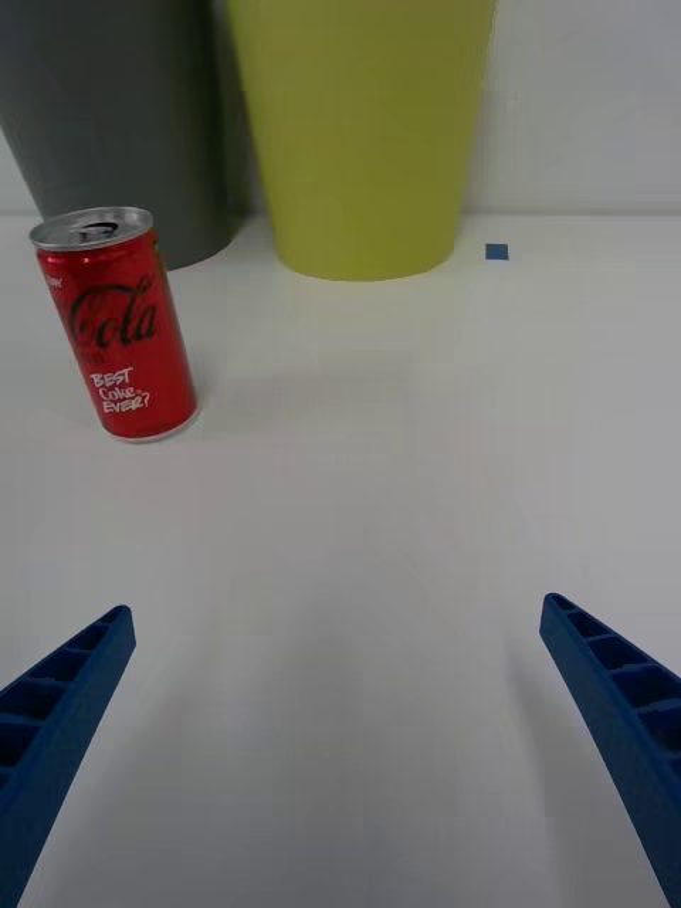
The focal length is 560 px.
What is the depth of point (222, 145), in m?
0.479
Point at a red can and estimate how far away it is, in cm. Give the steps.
Location: (117, 324)
Edges: (86, 210), (151, 439)
Span in pixels = sqrt((151 - 86)**2 + (439 - 210)**2) = 238 px
Actual span ~ 10.9 cm
Depth = focal length * actual span / span in pixels = 560 * 10.9 / 238 = 25.6 cm
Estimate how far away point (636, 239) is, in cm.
48.7
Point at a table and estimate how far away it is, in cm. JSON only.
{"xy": [371, 569], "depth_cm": 21.8}
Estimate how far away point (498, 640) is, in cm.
19.1
